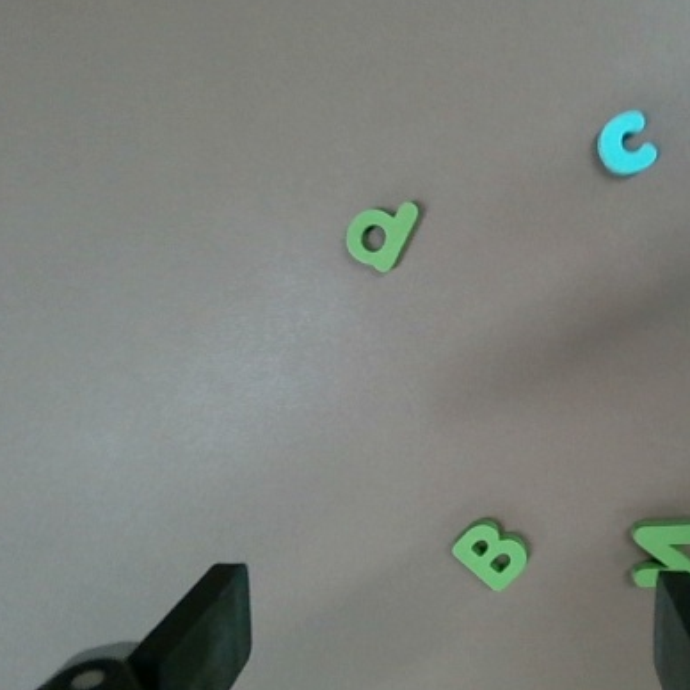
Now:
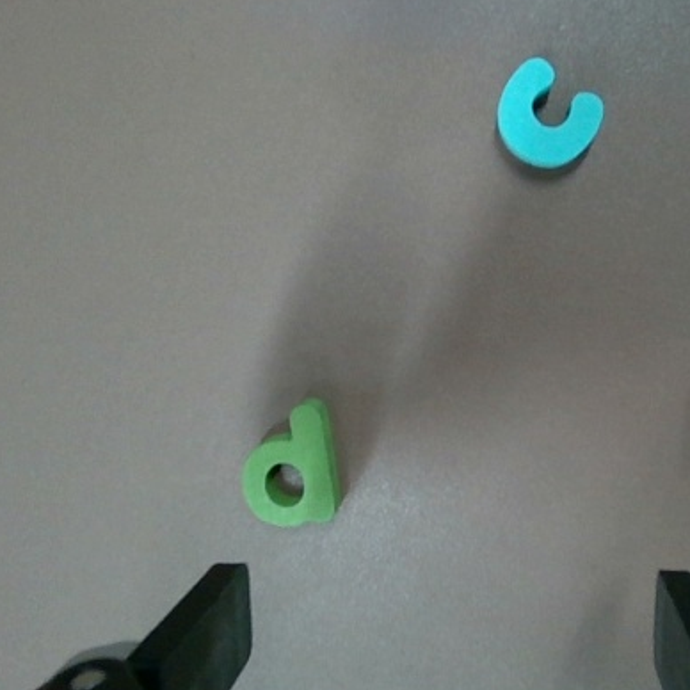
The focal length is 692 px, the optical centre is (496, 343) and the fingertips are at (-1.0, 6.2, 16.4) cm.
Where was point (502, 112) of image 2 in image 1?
[601, 141]
